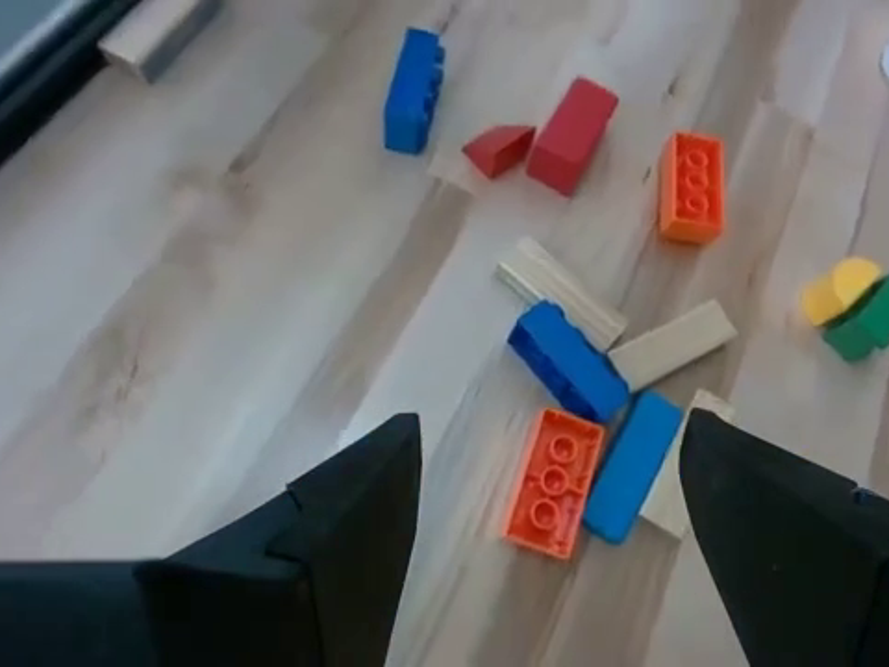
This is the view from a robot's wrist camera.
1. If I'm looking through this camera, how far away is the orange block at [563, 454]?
Roughly 29.3 cm from the viewpoint.
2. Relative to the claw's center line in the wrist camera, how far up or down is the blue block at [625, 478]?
Move 10.8 cm down.
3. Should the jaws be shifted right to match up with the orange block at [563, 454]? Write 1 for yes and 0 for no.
1
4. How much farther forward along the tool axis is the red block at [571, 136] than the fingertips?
26.5 cm in the pointing direction.
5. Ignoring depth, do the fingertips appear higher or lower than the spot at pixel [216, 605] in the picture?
In the picture, the fingertips appear higher than the spot at pixel [216, 605].
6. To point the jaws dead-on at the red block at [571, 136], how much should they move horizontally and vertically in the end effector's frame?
Aligning the claw with the red block at [571, 136] in the gripper's frame takes 3.4 cm to the right and 4.8 cm up.
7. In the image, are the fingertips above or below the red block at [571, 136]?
The fingertips appear below the red block at [571, 136] in the image.
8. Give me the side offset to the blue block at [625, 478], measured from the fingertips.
Probably 5.4 cm to the right.
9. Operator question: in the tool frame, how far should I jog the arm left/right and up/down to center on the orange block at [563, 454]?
Go 2.4 cm to the right and 9.8 cm down.
